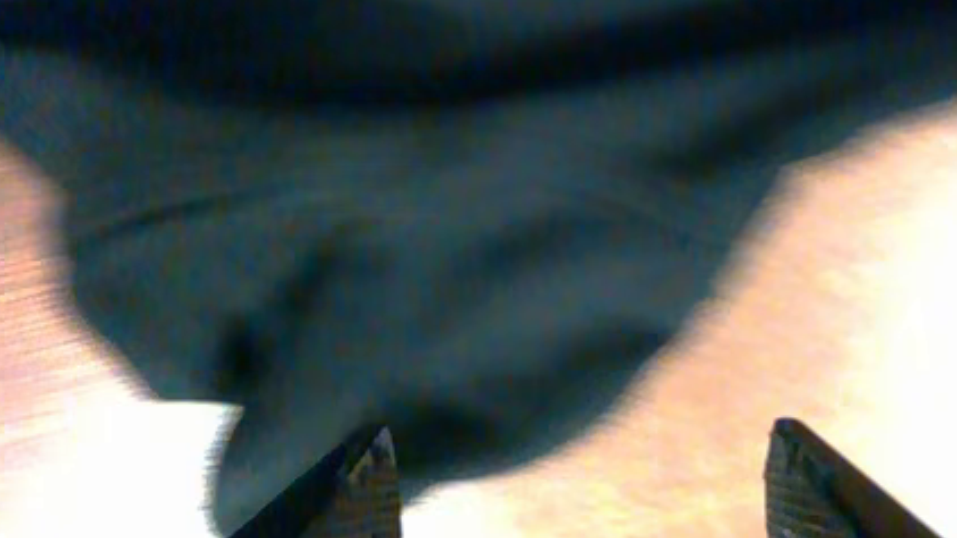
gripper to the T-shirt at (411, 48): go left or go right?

Left

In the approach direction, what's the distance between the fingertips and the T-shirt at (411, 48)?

10.2 centimetres

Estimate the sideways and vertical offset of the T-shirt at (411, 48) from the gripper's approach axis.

4.1 centimetres to the left, then 2.7 centimetres up

